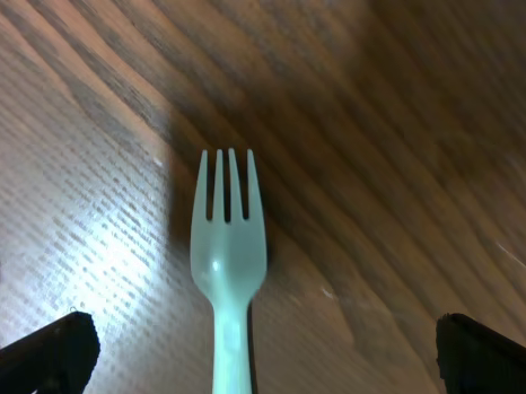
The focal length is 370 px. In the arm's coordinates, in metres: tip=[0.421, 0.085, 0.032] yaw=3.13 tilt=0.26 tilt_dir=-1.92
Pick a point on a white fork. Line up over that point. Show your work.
White fork: at (228, 244)
Where the gripper would land: (251, 282)
Gap right in the picture ≈ -0.008 m
Gap up in the picture ≈ 0.014 m
Picture right, in the arm's axes = (cos(yaw), sin(yaw)) = (cos(3.13), sin(3.13)) = (-1.000, 0.012)
Picture up, in the arm's axes = (-sin(yaw), cos(yaw)) = (-0.012, -1.000)
Move = gap right · picture right + gap up · picture up = -0.008 · (-1.000, 0.012) + 0.014 · (-0.012, -1.000) = (0.008, -0.014) m
Target = tip + move = (0.421, 0.085) + (0.008, -0.014) = (0.429, 0.071) m
Length of the move = √(0.008² + (-0.014)²) = 0.016 m
Lined up before moving (within 0.02 m)? 0.016 < 0.02, so yes
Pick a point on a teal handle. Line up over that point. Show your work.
Teal handle: at (233, 378)
Where the gripper would land: (251, 282)
Gap right in the picture ≈ -0.007 m
Gap up in the picture ≈ -0.045 m
Picture right, in the arm's axes = (cos(yaw), sin(yaw)) = (cos(3.13), sin(3.13)) = (-1.000, 0.012)
Picture up, in the arm's axes = (-sin(yaw), cos(yaw)) = (-0.012, -1.000)
Move = gap right · picture right + gap up · picture up = -0.007 · (-1.000, 0.012) + (-0.045) · (-0.012, -1.000) = (0.008, 0.045) m
Target = tip + move = (0.421, 0.085) + (0.008, 0.045) = (0.429, 0.130) m
Length of the move = √(0.008² + 0.045²) = 0.046 m
Lined up before moving (within 0.02 m)? 0.046 ≥ 0.02, so no
